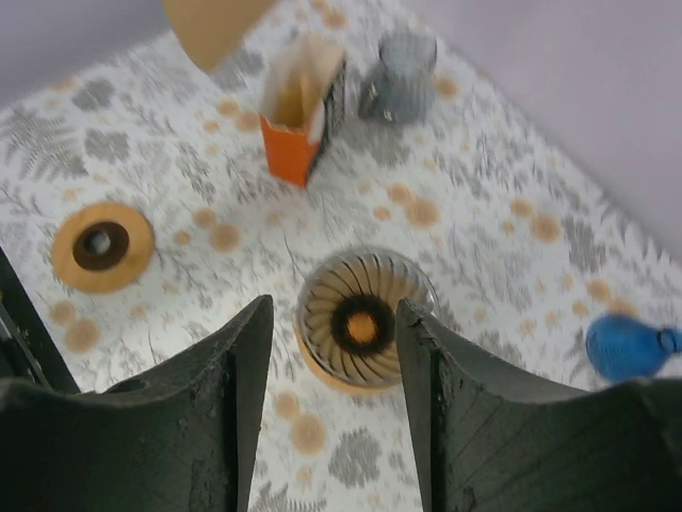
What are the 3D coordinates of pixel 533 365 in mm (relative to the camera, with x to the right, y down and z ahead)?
(238, 132, 509)

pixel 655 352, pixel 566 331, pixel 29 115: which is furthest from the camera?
pixel 29 115

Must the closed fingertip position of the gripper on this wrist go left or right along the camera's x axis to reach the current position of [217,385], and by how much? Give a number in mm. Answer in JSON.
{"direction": "left", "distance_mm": 21}

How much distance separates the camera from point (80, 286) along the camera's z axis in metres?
0.504

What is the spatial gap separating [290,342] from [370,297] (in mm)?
164

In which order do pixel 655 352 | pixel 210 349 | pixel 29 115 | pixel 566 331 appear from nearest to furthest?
pixel 210 349 < pixel 655 352 < pixel 566 331 < pixel 29 115

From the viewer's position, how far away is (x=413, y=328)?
0.379ft

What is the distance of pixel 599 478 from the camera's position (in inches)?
1.62

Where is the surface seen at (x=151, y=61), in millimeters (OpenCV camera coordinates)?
(-287, -300, 634)

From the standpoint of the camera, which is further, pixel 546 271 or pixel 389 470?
pixel 546 271

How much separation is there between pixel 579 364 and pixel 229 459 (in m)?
0.539

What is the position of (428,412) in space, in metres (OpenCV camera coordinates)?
(0.021, 0.036, 0.097)

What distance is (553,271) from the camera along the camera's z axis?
55.2 centimetres

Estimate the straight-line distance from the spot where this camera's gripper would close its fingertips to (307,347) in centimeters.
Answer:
18.7

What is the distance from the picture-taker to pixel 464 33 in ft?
2.106

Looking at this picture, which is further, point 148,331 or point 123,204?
point 123,204

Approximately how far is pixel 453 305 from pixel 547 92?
13.21 inches

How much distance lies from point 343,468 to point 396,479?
6.0 cm

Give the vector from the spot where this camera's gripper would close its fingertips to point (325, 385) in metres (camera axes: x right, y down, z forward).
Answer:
(-0.014, 0.132, 0.338)

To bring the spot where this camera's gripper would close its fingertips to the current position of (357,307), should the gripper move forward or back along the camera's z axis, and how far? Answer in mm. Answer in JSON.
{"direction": "forward", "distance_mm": 235}

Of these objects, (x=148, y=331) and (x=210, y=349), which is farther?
(x=148, y=331)

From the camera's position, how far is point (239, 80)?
2.067 ft

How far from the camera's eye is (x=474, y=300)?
533mm

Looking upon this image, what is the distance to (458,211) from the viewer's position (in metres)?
0.575

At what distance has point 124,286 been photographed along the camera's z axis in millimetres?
511

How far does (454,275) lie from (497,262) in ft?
0.204

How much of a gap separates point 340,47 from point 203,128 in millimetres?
233
